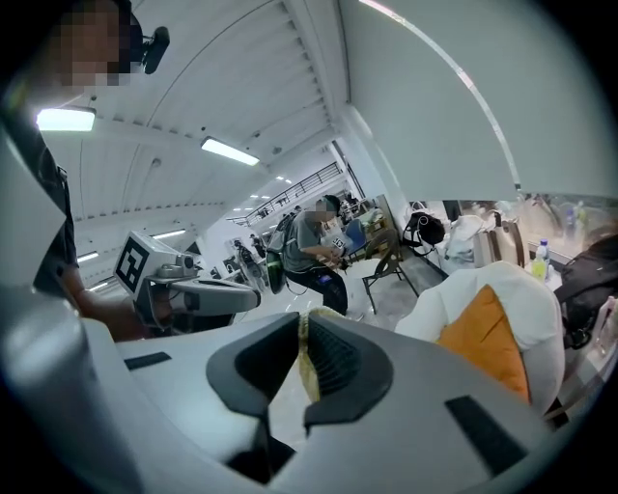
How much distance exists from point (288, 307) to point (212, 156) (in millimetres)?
2970

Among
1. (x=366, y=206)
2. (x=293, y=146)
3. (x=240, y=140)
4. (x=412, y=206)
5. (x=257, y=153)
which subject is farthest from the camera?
(x=366, y=206)

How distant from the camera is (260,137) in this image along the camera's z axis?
7.502ft

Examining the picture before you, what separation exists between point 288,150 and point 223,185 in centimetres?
184.5

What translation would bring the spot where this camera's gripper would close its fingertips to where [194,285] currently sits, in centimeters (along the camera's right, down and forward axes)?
(-13.2, 0.0, 4.6)

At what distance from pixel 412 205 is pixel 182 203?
4.689 metres

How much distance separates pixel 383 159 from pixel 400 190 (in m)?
0.535

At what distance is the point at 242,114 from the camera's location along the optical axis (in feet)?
5.261

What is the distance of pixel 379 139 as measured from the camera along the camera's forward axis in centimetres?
173.3

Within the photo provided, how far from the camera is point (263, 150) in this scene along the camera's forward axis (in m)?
2.735

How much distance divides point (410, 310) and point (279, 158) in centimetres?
391.3

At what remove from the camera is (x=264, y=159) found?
308.1 cm

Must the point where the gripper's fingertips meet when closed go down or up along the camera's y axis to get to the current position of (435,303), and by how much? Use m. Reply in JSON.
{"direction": "down", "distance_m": 0.298}

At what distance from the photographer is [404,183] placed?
1.716 m

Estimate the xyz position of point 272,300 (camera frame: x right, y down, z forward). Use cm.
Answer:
(-70.0, 122.8, 292.6)

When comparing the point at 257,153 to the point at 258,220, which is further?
the point at 258,220

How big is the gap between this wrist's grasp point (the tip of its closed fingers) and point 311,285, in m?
1.272

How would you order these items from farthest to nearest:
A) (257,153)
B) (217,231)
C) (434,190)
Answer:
(217,231) → (257,153) → (434,190)

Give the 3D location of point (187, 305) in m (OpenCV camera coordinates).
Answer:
(-0.140, 0.075, 0.138)

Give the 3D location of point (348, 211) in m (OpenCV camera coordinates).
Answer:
(1.130, -0.826, 3.783)

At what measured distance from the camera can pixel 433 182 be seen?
1.051 meters

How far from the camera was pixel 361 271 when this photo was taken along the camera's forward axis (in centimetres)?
137.8

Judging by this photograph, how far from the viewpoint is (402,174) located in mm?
1639

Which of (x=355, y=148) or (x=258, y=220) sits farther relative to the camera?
(x=258, y=220)

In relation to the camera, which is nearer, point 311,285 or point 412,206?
point 311,285

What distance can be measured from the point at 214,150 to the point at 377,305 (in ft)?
9.155

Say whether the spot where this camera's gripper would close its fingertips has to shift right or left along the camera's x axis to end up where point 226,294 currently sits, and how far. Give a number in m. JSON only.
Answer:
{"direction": "left", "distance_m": 0.087}
